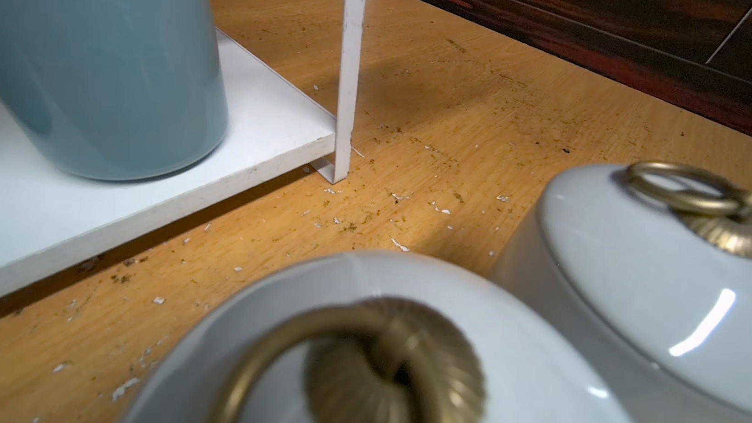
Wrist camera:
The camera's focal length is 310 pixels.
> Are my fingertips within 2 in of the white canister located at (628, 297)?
No
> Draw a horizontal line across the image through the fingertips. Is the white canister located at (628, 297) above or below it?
Above
